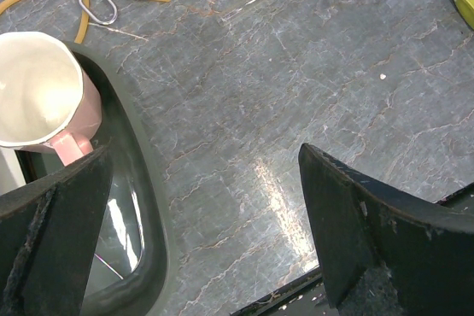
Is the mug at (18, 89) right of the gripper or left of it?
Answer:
left
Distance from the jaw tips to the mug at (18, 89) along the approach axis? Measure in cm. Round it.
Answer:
10cm
